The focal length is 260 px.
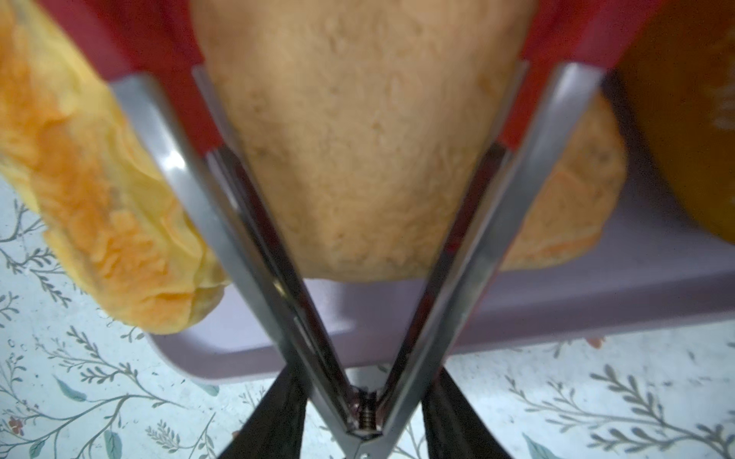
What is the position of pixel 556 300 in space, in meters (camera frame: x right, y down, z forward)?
(0.071, 0.027, 0.096)

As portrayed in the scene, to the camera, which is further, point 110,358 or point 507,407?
point 110,358

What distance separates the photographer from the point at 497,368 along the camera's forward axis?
0.356 ft

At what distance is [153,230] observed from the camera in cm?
7.6

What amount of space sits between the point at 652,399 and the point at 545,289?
58 mm

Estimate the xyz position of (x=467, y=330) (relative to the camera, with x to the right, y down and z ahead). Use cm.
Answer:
(3.9, 3.9, 9.9)

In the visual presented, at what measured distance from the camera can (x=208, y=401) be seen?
0.146 m

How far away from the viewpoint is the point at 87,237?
0.078m

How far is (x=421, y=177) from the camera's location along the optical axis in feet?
0.205

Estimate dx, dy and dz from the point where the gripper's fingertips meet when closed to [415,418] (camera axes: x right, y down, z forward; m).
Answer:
(0.025, 0.035, 0.026)

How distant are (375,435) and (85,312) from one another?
18.5 centimetres

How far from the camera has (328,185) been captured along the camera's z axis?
0.065 metres

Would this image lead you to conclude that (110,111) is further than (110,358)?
No

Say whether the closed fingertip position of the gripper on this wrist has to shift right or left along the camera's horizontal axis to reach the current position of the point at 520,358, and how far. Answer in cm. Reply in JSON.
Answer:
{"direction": "right", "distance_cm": 6.5}

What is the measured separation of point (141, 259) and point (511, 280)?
0.413ft

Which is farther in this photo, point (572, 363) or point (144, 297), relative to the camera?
point (572, 363)

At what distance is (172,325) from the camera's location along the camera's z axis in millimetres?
86

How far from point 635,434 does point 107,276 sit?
199 millimetres

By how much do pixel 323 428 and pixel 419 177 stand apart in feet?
0.442

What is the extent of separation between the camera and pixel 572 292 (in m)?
0.094

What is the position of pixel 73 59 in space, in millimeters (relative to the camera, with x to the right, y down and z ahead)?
(-83, -43, 73)

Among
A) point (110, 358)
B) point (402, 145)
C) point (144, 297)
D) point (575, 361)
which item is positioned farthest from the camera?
point (110, 358)

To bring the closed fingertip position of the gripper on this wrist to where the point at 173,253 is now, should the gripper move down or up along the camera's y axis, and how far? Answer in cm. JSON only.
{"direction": "up", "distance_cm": 4.2}

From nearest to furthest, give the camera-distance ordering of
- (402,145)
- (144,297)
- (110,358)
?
(402,145)
(144,297)
(110,358)

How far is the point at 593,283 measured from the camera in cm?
9.2

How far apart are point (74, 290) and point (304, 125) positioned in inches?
7.60

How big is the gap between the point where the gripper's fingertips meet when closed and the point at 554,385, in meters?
0.080
